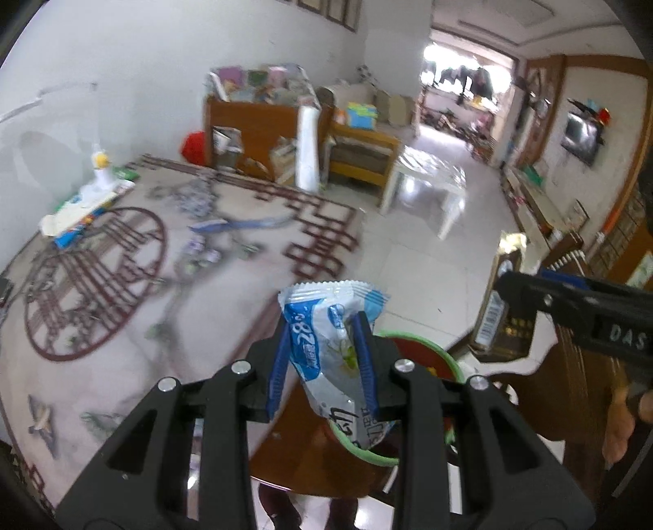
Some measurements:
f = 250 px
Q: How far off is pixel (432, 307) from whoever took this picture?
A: 130 centimetres
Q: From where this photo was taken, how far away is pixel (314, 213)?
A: 52 centimetres
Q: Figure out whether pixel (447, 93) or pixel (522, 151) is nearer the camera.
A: pixel (522, 151)
